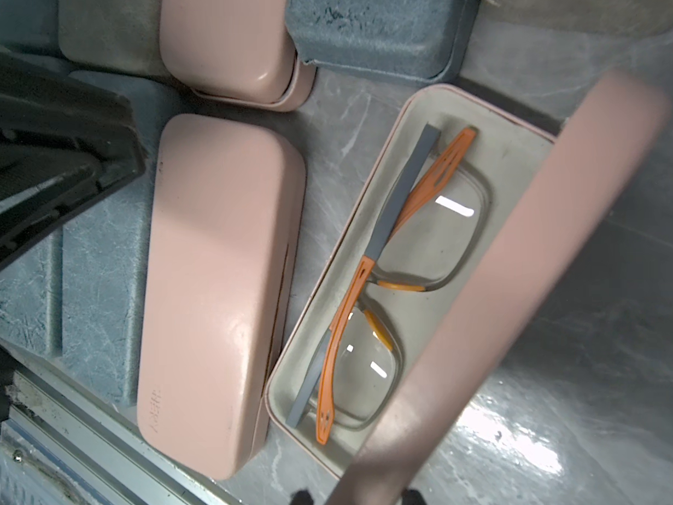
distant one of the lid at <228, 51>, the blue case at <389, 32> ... The lid
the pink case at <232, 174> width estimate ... 3 in
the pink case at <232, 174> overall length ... 6 in
